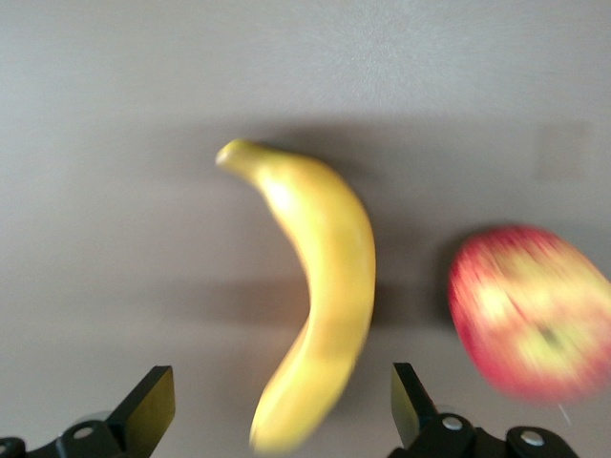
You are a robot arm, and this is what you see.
Report the depth value at the banana at (325,257). Answer in a sentence.
=> The banana at (325,257) appears at a camera distance of 17.8 cm.
What's nearer the camera in this picture, the apple at (534,315) or the surface at (257,17)? Answer in a sentence.
=> Of the apple at (534,315) and the surface at (257,17), the shallower in depth is the apple at (534,315).
Is the surface at (47,104) farther from the camera than the surface at (123,434)? Answer yes or no.
=> Yes.
